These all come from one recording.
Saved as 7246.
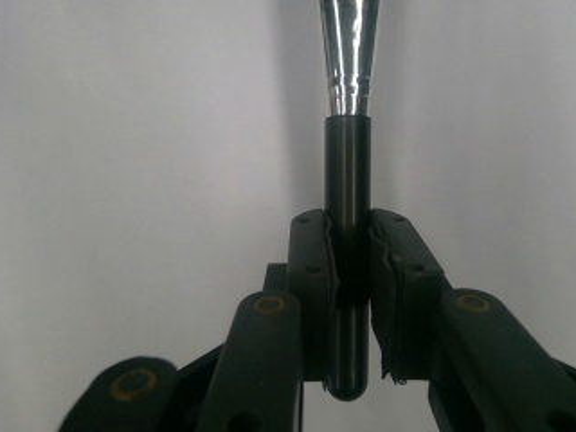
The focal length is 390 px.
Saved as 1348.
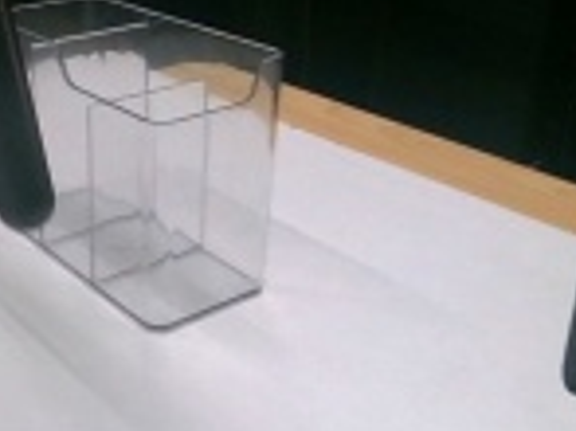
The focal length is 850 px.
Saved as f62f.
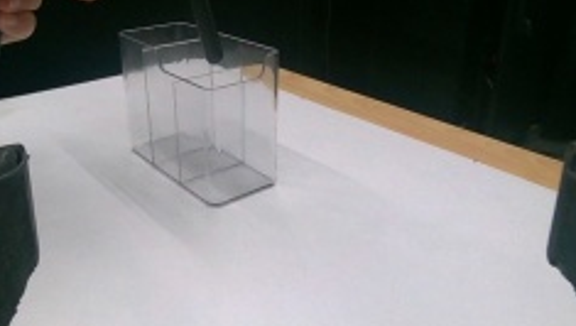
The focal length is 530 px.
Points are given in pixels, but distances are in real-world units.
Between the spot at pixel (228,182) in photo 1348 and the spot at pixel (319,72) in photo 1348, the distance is one hundred thirty-seven centimetres.
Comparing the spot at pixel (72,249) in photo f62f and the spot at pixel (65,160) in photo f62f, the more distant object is the spot at pixel (65,160) in photo f62f.
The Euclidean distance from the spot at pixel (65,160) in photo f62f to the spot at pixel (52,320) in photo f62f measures nineteen centimetres.
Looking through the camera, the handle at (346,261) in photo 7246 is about nine centimetres away.
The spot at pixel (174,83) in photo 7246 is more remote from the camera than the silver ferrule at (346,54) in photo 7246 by five centimetres.
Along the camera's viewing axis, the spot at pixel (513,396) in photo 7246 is five centimetres out.
